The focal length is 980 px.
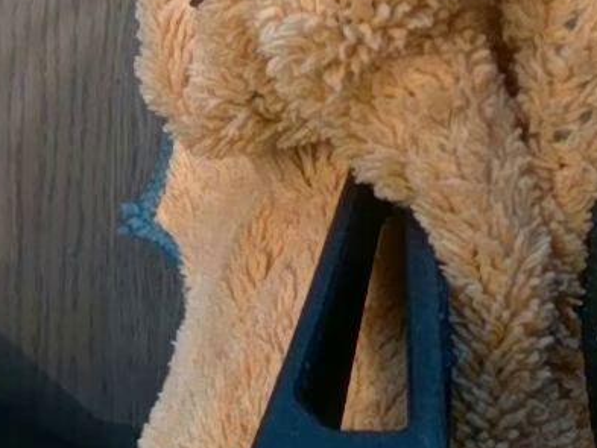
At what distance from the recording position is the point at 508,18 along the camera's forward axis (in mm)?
119

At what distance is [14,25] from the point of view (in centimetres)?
41.6

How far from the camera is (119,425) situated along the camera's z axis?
0.504 m

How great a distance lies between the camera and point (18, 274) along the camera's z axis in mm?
473

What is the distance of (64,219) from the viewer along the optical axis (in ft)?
1.490

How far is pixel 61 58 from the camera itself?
41.8 cm
